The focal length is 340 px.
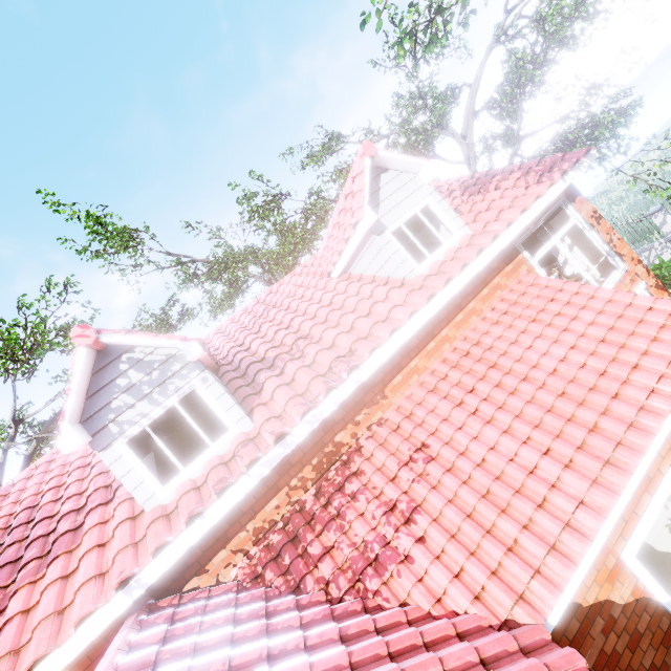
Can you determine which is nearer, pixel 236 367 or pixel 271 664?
pixel 271 664

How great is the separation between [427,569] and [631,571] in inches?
101

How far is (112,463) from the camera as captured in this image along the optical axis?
4.96 metres

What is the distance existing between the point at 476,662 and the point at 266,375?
4.77 metres

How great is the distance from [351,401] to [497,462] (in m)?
2.43

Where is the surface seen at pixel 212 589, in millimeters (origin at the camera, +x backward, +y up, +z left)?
(-4746, -3597, 1743)

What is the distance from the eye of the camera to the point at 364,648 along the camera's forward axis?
3.35 meters

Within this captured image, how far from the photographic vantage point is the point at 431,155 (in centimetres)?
1636

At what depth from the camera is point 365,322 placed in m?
6.25

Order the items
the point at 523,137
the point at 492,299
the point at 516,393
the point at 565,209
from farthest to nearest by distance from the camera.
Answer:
the point at 523,137, the point at 565,209, the point at 492,299, the point at 516,393

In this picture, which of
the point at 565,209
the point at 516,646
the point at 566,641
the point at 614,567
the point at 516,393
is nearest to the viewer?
the point at 516,646

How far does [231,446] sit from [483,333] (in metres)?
5.05

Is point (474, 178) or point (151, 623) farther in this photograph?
point (474, 178)

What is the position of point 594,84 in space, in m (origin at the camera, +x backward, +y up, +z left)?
(-9.34, 6.99, -7.22)

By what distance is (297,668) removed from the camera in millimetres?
3170

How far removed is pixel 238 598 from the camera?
4477 mm

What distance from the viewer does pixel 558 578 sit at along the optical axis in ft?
12.1

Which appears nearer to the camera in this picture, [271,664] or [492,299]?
[271,664]

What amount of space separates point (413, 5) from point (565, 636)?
9.13 meters

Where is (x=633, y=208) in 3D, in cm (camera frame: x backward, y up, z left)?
(-2223, 844, -1977)

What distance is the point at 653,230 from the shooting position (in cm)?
1836

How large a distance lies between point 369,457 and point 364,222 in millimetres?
4320

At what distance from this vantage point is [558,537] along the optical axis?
3.93 meters
